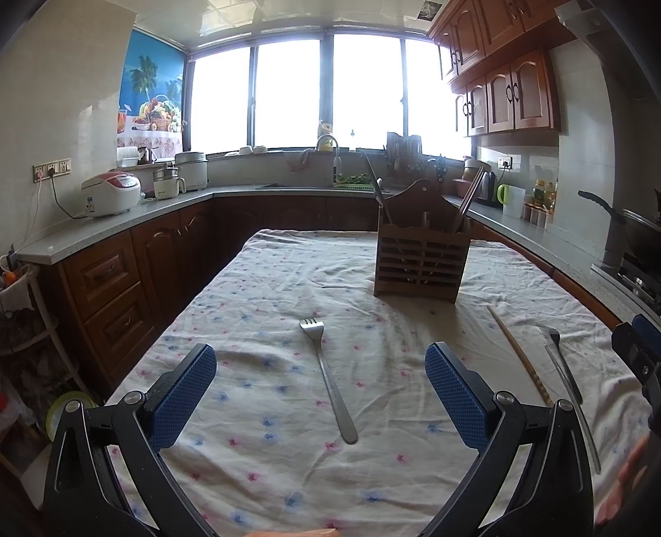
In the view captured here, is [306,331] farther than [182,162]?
No

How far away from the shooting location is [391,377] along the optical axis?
23.6cm

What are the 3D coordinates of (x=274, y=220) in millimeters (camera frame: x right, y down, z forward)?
(-259, -300, 1475)

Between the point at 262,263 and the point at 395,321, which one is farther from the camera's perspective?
the point at 262,263

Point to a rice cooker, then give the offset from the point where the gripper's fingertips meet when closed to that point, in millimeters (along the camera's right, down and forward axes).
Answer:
(112, 192), offset (-939, -394, 710)

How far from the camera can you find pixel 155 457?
3.8 centimetres

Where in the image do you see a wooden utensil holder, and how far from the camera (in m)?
[420, 258], 0.360 m

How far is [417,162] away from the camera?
5.120 feet

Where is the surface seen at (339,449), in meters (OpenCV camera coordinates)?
(0.017, 0.139, 0.164)

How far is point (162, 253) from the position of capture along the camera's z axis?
1041mm

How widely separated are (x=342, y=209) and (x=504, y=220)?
2.846 feet

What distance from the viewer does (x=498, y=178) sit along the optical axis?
4.735ft

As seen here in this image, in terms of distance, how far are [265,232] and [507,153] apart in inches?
69.06

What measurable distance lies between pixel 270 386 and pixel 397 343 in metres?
0.16

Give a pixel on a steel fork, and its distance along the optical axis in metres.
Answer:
(329,382), 0.233 metres

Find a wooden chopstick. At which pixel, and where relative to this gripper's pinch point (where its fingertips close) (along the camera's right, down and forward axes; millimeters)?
(521,355), offset (264, 75, 109)

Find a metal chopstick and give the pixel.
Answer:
(572, 398)

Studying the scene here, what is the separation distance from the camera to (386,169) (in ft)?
5.56

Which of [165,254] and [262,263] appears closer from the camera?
[262,263]

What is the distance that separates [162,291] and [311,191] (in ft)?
3.10

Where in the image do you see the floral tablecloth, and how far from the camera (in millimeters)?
[256, 289], 408 millimeters

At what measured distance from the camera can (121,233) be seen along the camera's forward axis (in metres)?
0.76

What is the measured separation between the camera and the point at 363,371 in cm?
24.6
